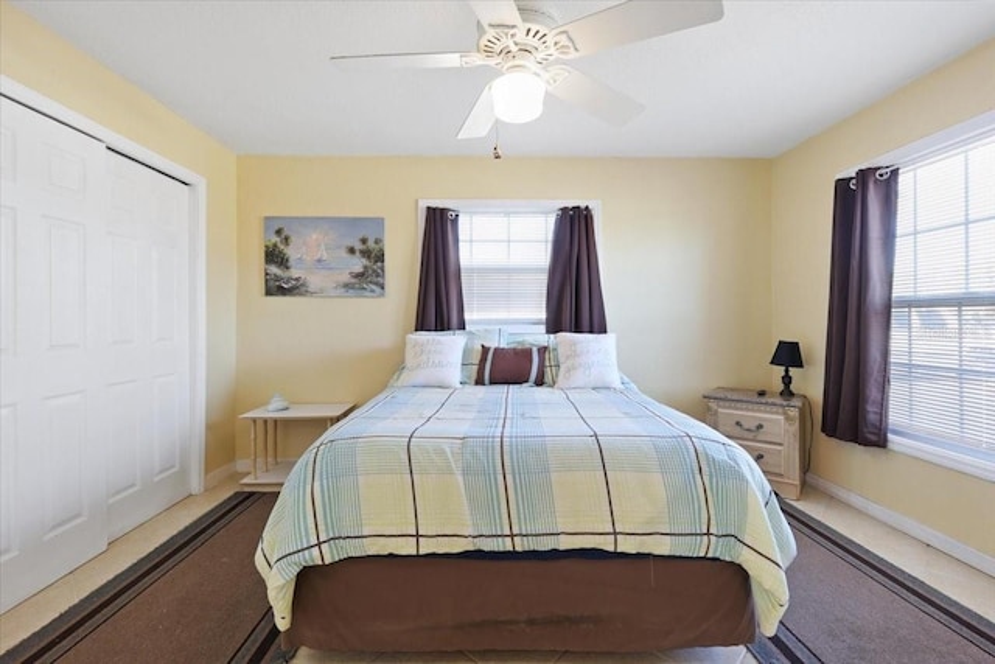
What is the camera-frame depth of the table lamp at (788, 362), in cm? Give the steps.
Edges: (798, 342), (780, 394)
True size across the line of sight: about 38.5 cm
Size in pixels = sqrt((798 - 780)^2 + (394 - 342)^2) = 55 px
Focal length: about 450 px
Distance = focal length * true size / size in pixels = 450 * 38.5 / 55 = 315.0 cm
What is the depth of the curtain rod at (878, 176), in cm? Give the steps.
Edges: (848, 183), (898, 167)
True size across the line of sight: about 30.0 cm
Size in pixels = sqrt((898 - 848)^2 + (183 - 167)^2) = 52 px
Distance = focal length * true size / size in pixels = 450 * 30.0 / 52 = 259.6 cm
